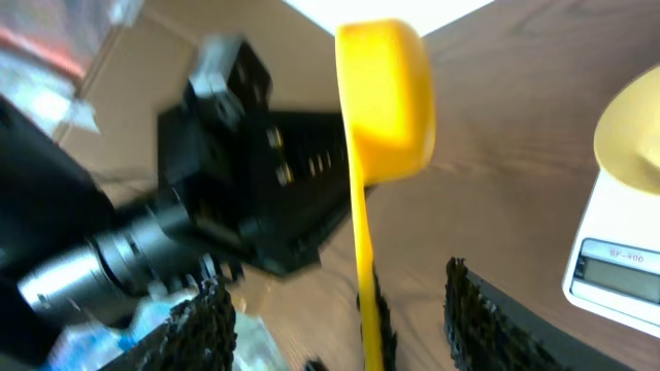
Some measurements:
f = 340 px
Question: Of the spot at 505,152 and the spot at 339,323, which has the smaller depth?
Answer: The spot at 505,152.

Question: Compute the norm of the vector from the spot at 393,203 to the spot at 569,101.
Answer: 12.0 inches.

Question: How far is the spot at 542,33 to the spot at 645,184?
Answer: 12.8 inches.

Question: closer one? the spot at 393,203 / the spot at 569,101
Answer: The spot at 569,101.

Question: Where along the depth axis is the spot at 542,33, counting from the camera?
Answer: 18.8 inches.

